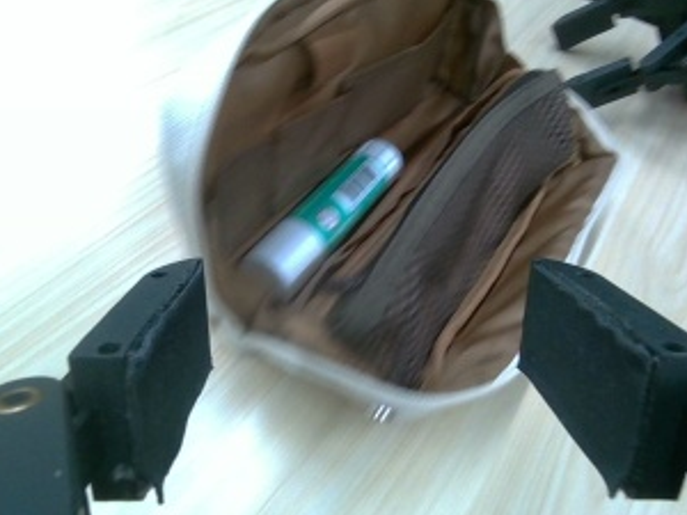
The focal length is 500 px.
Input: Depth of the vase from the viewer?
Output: I can't answer that: there isn't a vase in the photo.
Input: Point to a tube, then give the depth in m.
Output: x=326, y=216, 0.218 metres
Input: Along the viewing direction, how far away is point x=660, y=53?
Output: Maybe 0.302 metres.
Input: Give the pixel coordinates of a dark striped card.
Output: This photo doesn't show any dark striped card.
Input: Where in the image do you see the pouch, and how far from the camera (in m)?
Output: x=429, y=200, 0.196 metres
